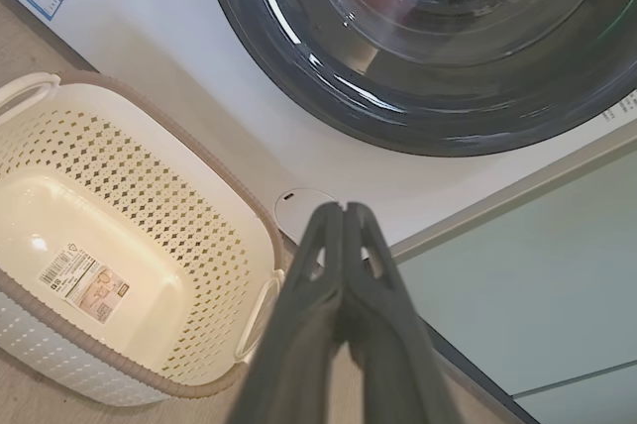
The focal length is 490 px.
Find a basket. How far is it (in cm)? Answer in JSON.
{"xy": [102, 254], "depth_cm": 53.4}
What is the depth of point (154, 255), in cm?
58.0
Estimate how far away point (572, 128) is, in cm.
50.4
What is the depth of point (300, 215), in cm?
71.4
